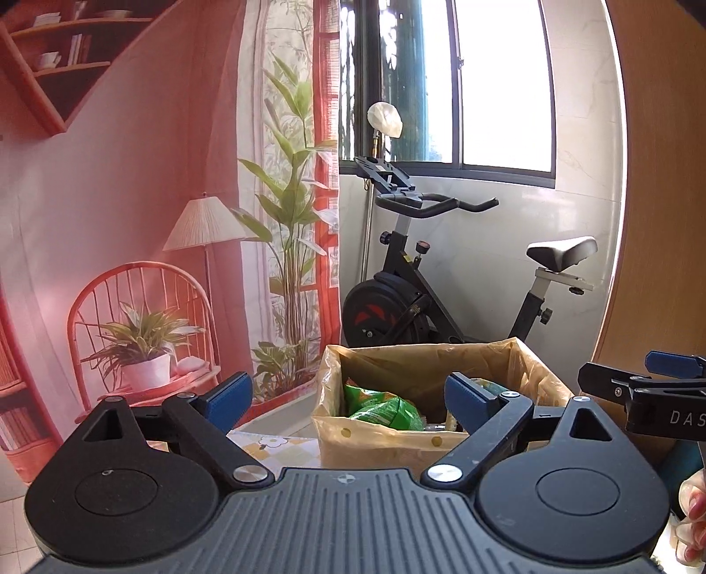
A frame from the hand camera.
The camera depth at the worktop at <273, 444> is 56.4 cm.
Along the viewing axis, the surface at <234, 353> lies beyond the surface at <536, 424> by 83.7 cm.
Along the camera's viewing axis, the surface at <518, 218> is 113.2 cm out.
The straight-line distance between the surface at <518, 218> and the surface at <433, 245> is 43.3 cm.
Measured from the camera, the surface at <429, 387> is 47.9 cm away.
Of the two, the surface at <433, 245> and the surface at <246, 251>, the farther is the surface at <433, 245>.
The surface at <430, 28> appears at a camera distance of 127.5 cm.
